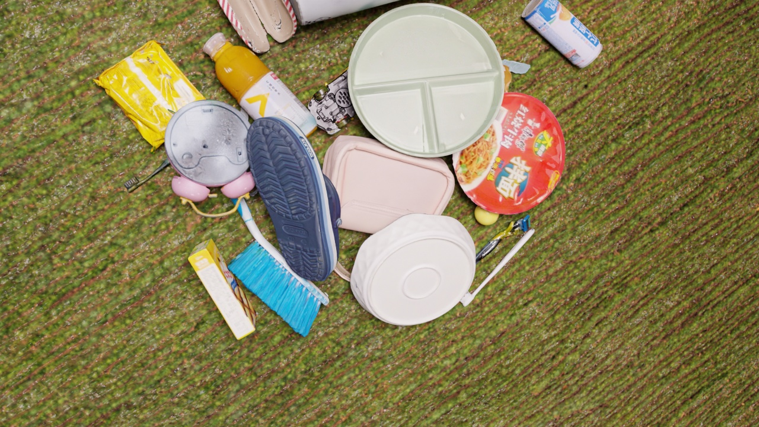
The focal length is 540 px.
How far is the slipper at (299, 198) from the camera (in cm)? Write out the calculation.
Edge pixels: (260, 118), (324, 280)
Real size parallel to the image plane ≈ 24.6 cm
Size in pixels = √((324 − 260)² + (280 − 118)²) = 174 px
Distance = focal length × real size ÷ size in pixels = 540 × 24.6 ÷ 174 = 76.3 cm
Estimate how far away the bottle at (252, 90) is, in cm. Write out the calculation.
Edge pixels: (213, 34), (307, 135)
Real size parallel to the image plane ≈ 19.7 cm
Size in pixels = √((307 − 213)² + (135 − 34)²) = 138 px
Distance = focal length × real size ÷ size in pixels = 540 × 19.7 ÷ 138 = 77.1 cm
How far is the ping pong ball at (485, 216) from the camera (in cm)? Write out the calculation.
Edge pixels: (474, 210), (497, 219)
Real size parallel to the image plane ≈ 4.1 cm
Size in pixels = √((497 − 474)² + (219 − 210)²) = 25 px
Distance = focal length × real size ÷ size in pixels = 540 × 4.1 ÷ 25 = 88.6 cm
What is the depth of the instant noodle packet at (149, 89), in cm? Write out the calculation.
Edge pixels: (104, 71), (163, 143)
Real size parallel to the image plane ≈ 13.2 cm
Size in pixels = √((163 − 104)² + (143 − 71)²) = 93 px
Distance = focal length × real size ÷ size in pixels = 540 × 13.2 ÷ 93 = 76.6 cm
